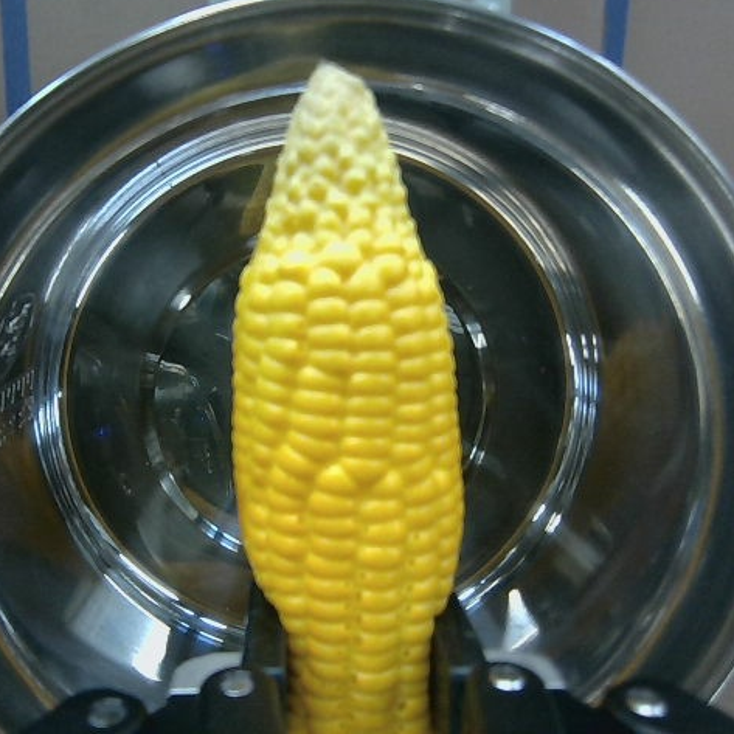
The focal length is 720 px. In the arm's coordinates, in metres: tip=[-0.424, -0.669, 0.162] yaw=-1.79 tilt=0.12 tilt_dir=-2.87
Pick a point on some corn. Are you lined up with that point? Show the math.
Corn: at (345, 399)
Spot straight below the gripper: (348, 621)
Offset right in the picture ~ -0.003 m
Offset up in the picture ~ 0.057 m
Picture right, in the arm's axes = (cos(yaw), sin(yaw)) = (cos(-1.79), sin(-1.79)) = (-0.217, -0.976)
Picture up, in the arm's axes = (-sin(yaw), cos(yaw)) = (0.976, -0.217)
Move = offset right * picture right + offset up * picture up = -0.003 * (-0.217, -0.976) + 0.057 * (0.976, -0.217) = (0.056, -0.009) m
New position = tip + move = (-0.424, -0.669) + (0.056, -0.009) = (-0.368, -0.678) m
Distance to move = sqrt(0.056**2 + (-0.009)**2) = 0.057 m
Lined up (within 0.02 m)? 0.057 >= 0.02, so no
